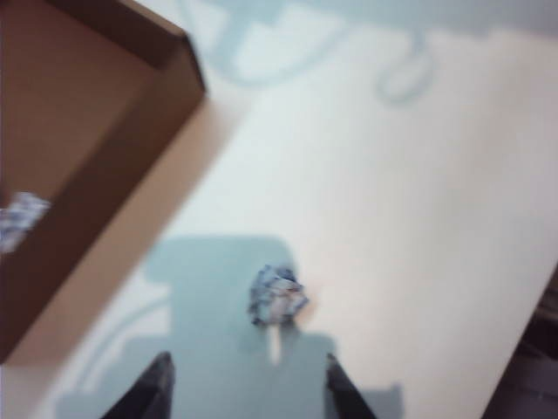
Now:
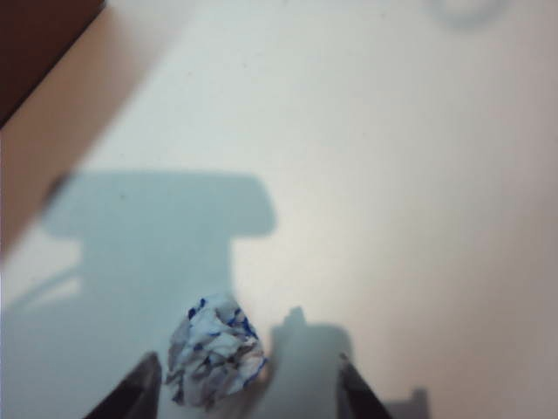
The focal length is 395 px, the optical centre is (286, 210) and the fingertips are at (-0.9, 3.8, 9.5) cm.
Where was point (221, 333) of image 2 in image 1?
[279, 278]
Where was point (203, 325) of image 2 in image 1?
[269, 275]
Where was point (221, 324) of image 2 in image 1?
[279, 276]
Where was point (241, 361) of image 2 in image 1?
[291, 298]
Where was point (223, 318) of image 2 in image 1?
[279, 274]
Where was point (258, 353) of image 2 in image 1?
[301, 294]
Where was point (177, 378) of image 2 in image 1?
[255, 307]
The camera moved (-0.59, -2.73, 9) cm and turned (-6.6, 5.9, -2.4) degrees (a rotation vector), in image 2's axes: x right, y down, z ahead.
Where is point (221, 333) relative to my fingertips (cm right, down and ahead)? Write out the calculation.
Match in image 1: (279, 278)
Lens distortion: small
Without the rotation = (279, 278) rotated by (6.6, -5.9, 2.4) degrees = (237, 231)
Shift in y = 231 - 333 = -102 px
Pixels from centre = 231 - 210 = 21 px
Depth = (focal length · move down - pixels from centre · move ahead) / shift = (395 · (-2.73) - 21 · 9) / (-102) = (-1078.35 - 189) / (-102) = -1267.35 / (-102) = 12.4 cm
Right of the camera = (x - centre x) · depth / focal length = (221 - 286) · 12.4 / 395 = -2.0 cm
Down from the camera = (y - centre y) · depth / focal length = (333 - 210) · 12.4 / 395 = 3.9 cm
From the fingertips = (right, down, depth) - fingertips = (-2.0, 3.9, 12.4) - (-0.9, 3.8, 9.5) = (-1.1, 0.1, 2.9) cm
Between the fingers? no
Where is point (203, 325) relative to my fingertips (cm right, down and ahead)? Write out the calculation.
Match in image 1: (269, 275)
Lens distortion: small
Without the rotation = (269, 275) rotated by (6.6, -5.9, 2.4) degrees = (227, 228)
Shift in y = 228 - 325 = -97 px
Pixels from centre = 228 - 210 = 18 px
Depth = (focal length · move down - pixels from centre · move ahead) / shift = (395 · (-2.73) - 18 · 9) / (-97) = (-1078.35 - 162) / (-97) = -1240.35 / (-97) = 12.8 cm
Right of the camera = (x - centre x) · depth / focal length = (203 - 286) · 12.8 / 395 = -2.7 cm
Down from the camera = (y - centre y) · depth / focal length = (325 - 210) · 12.8 / 395 = 3.7 cm
From the fingertips = (right, down, depth) - fingertips = (-2.7, 3.7, 12.8) - (-0.9, 3.8, 9.5) = (-1.8, -0.1, 3.3) cm
Between the fingers? no
